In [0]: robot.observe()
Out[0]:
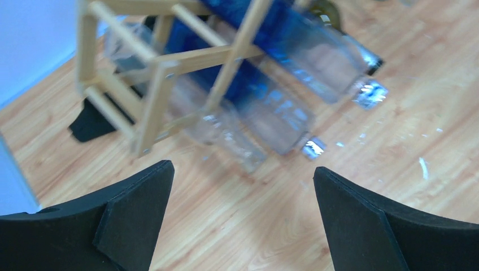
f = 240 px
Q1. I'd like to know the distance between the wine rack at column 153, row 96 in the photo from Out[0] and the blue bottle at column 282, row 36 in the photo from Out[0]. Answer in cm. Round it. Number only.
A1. 17

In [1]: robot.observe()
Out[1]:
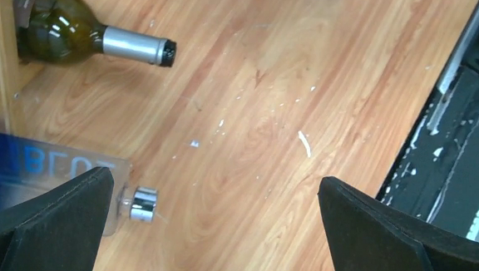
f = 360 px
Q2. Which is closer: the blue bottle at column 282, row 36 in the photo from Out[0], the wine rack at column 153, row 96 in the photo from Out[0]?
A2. wine rack

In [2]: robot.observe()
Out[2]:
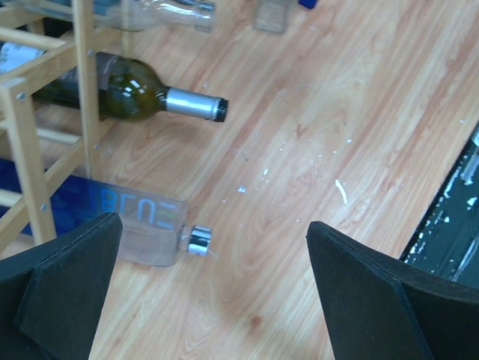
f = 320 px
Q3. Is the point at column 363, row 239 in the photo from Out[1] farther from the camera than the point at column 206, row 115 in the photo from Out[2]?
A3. No

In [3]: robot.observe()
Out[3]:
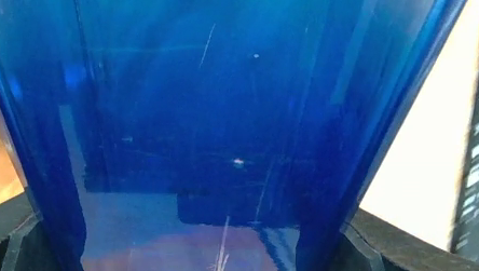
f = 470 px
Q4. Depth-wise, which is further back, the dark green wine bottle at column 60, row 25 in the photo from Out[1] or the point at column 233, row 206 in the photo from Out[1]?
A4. point at column 233, row 206 in the photo from Out[1]

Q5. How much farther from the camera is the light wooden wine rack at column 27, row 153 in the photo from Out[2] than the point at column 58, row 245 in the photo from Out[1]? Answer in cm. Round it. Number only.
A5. 13

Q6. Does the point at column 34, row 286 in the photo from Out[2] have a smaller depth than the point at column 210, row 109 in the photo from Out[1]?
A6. Yes

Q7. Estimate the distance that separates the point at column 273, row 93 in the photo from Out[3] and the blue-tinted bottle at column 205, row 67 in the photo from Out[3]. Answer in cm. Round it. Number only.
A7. 1

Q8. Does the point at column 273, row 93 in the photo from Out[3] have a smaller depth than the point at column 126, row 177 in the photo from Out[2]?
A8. Yes

